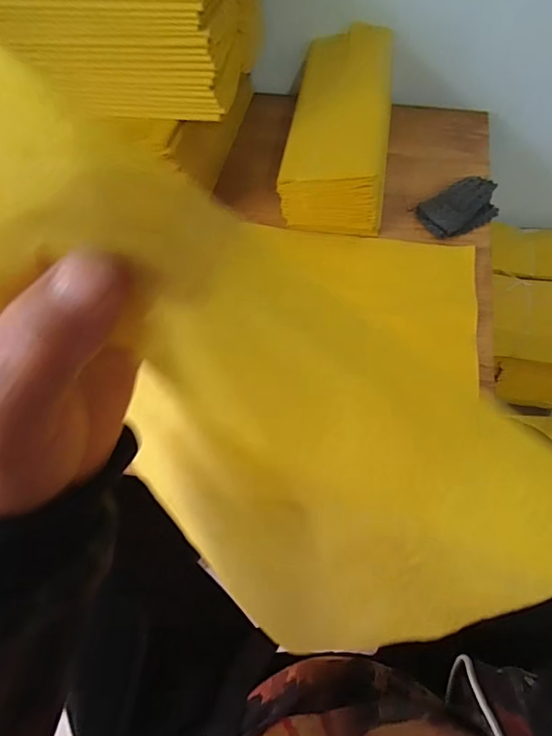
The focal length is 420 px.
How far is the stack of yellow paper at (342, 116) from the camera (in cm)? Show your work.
Endpoints: (356, 23), (336, 233)
True size: about 30.4 cm
Apparent size = sqrt((356 - 336)^2 + (233 - 23)^2) = 211 px
Depth = focal length * true size / apparent size = 420 * 30.4 / 211 = 60.5 cm
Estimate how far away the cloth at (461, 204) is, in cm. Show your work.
Endpoints: (420, 223), (497, 184)
True size: about 11.8 cm
Apparent size = sqrt((497 - 420)^2 + (223 - 184)^2) = 86 px
Depth = focal length * true size / apparent size = 420 * 11.8 / 86 = 57.6 cm
